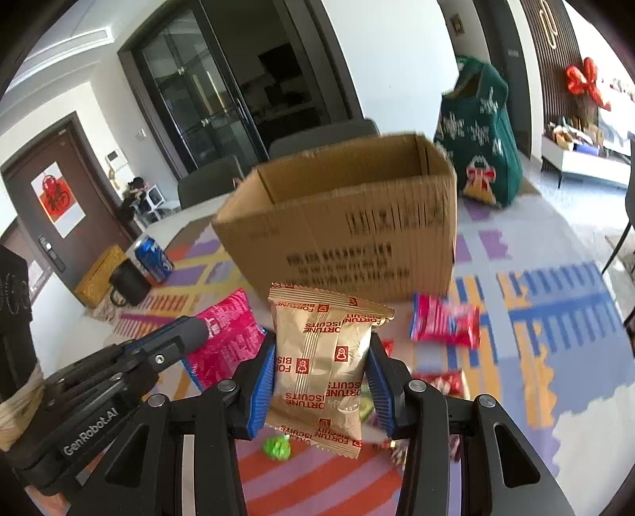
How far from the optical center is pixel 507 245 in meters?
0.269

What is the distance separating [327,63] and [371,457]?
1.666 m

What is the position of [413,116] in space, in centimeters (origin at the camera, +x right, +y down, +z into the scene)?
(51.4, -87.1, 108.4)

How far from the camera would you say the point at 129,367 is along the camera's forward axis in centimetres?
6.6

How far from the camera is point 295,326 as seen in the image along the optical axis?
0.343 feet

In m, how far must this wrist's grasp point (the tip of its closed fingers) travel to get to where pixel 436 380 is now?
0.120

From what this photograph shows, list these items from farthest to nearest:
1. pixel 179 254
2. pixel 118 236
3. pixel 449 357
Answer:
pixel 118 236
pixel 179 254
pixel 449 357

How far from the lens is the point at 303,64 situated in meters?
1.139

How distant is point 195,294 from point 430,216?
0.411 m

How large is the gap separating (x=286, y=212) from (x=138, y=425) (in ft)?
0.595

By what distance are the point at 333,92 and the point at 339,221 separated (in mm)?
1487

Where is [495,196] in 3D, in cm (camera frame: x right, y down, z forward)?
(27.4, -12.1, 30.1)

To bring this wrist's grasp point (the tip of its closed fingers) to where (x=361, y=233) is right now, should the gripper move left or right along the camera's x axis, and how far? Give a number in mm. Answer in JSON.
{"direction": "right", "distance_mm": 33}

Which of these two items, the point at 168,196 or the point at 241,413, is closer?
the point at 241,413

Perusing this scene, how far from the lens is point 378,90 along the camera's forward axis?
1.017 meters

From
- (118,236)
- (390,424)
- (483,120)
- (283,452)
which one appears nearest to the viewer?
(390,424)

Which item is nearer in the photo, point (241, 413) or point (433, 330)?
point (241, 413)

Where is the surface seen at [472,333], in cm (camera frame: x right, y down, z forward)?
(14.7, 5.8, 20.0)

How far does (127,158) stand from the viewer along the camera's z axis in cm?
156.4

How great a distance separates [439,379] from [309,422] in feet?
0.449

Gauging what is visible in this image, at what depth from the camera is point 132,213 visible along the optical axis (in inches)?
67.35

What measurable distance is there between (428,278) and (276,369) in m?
0.189

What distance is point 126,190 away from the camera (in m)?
1.655

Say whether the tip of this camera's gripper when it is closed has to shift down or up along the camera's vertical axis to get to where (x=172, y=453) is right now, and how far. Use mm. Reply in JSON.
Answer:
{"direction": "down", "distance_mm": 17}

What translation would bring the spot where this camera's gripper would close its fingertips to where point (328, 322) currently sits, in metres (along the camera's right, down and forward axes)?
(0.002, -0.015, -0.026)

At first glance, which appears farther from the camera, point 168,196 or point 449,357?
point 168,196

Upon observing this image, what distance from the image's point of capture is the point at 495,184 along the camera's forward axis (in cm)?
28.9
